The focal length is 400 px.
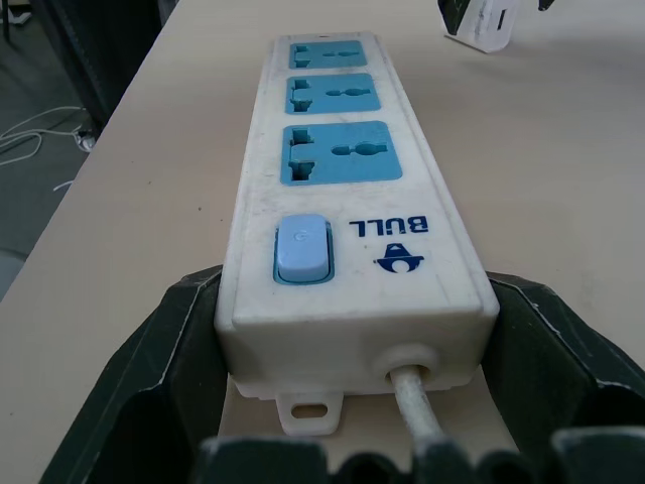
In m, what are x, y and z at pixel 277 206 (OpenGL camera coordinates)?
(-0.010, 0.009, -0.098)

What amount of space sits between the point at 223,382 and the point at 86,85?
97.4 cm

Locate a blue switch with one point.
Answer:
[303,248]

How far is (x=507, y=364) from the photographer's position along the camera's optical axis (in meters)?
0.076

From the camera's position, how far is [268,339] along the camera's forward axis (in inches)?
3.01

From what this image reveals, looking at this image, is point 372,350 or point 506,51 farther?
point 506,51

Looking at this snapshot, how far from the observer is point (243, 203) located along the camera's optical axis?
0.100m

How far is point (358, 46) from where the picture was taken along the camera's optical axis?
175mm

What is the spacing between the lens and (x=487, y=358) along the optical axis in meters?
0.083

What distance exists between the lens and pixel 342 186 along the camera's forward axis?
0.336 feet

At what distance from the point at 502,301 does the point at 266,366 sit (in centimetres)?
4.9

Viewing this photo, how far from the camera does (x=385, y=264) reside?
82 millimetres

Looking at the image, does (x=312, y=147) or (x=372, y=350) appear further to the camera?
(x=312, y=147)

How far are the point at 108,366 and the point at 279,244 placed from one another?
0.125 feet

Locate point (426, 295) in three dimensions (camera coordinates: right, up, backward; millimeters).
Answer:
(21, -10, -76)

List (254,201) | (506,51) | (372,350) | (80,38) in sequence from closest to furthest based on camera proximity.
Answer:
(372,350) < (254,201) < (506,51) < (80,38)

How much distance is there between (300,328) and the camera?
0.075 metres

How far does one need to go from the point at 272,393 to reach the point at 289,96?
102mm
